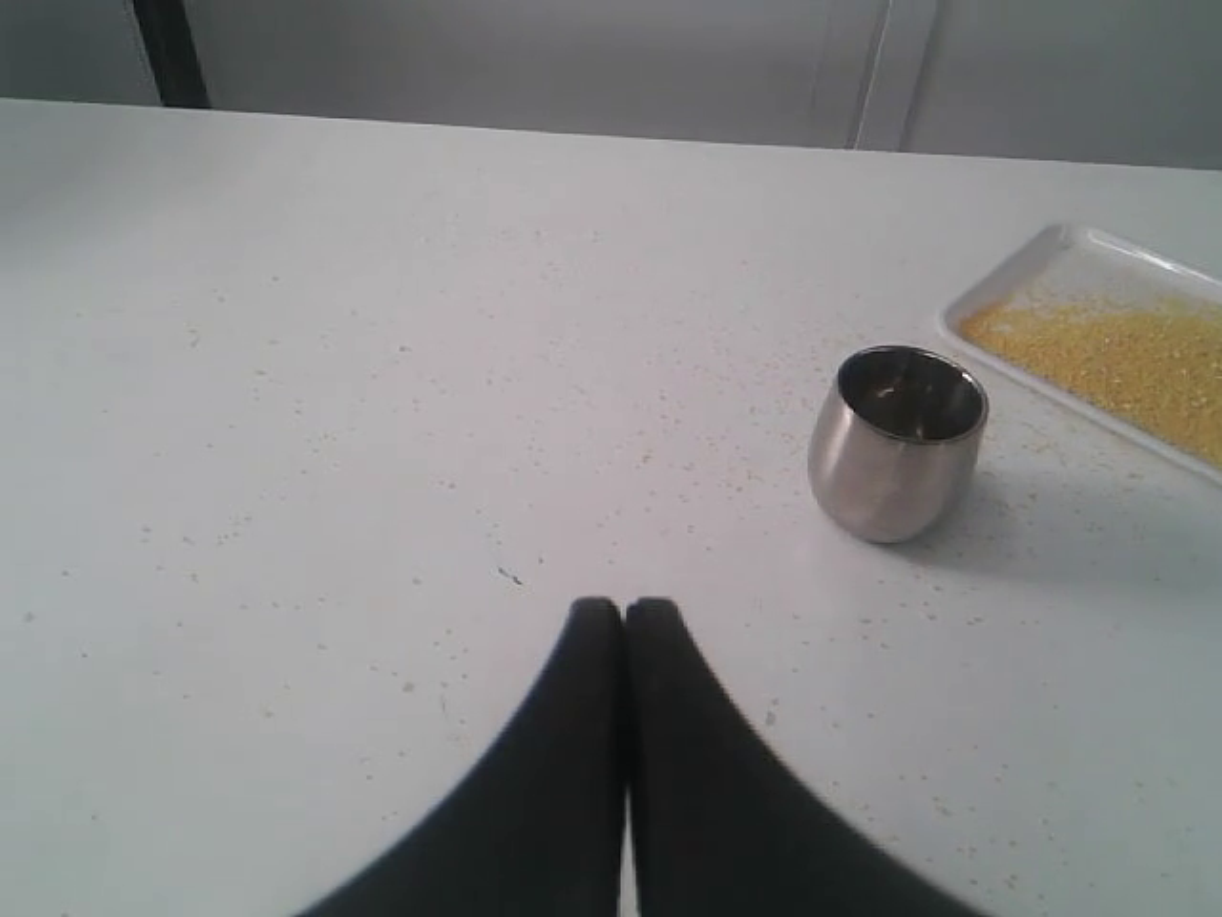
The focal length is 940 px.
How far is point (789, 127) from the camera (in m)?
1.231
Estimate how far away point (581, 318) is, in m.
0.585
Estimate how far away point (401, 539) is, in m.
0.447
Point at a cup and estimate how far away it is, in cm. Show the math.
Position in the image: (905, 411)
Edges: (864, 537), (926, 352)
Size in the image = sqrt((926 - 864)^2 + (537 - 352)^2) = 195 px
Actual size: about 9.3 cm
Depth = focal length * actual size / size in the image = 940 * 9.3 / 195 = 44.8 cm
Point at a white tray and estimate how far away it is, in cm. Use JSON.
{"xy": [1072, 262], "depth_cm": 66.0}
